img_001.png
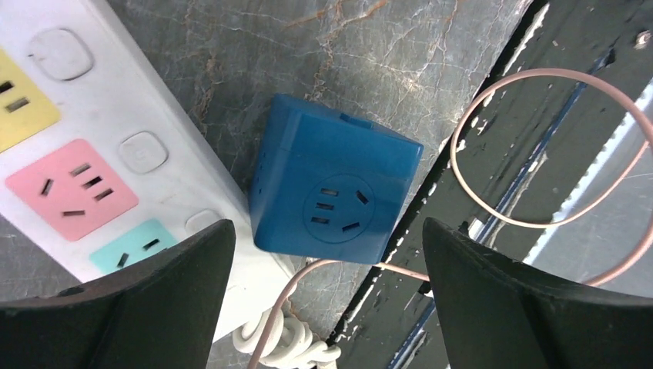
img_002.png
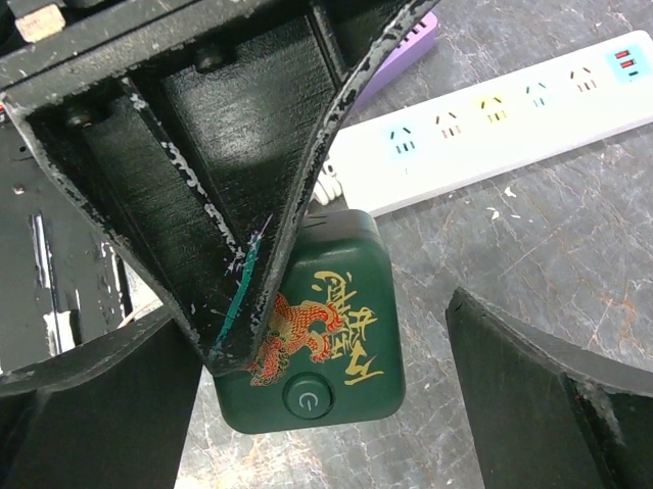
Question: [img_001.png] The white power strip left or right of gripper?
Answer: left

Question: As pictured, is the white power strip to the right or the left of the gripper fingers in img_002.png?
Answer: right

